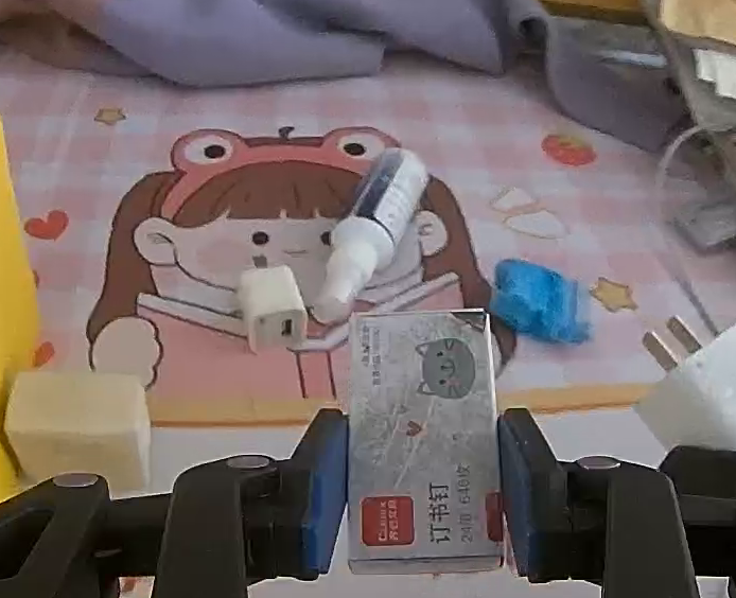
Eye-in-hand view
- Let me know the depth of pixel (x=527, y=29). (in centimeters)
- approx. 54.7 centimeters
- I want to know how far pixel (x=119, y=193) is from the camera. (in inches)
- approx. 16.9 inches
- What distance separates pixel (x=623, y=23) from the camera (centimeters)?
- approx. 62.0 centimeters
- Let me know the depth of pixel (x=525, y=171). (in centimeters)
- approx. 48.7 centimeters
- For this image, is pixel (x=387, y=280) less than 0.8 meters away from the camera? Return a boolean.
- true
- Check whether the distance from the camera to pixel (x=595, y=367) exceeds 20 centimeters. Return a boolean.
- true
